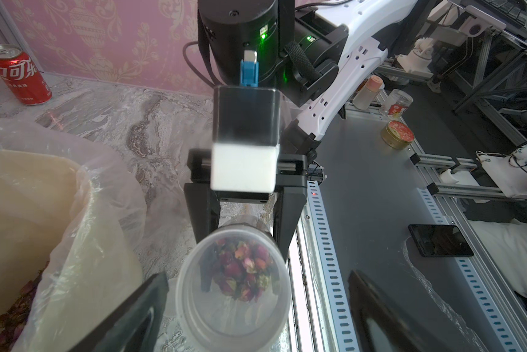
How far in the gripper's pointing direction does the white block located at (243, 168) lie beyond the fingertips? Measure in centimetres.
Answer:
2.0
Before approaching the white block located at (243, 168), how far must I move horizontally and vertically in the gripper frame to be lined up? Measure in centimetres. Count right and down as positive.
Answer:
[-0.7, -4.4]
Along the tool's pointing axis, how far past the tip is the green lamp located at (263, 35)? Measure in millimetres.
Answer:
111
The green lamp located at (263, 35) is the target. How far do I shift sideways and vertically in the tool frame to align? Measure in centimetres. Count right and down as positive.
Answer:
[0.4, -9.8]
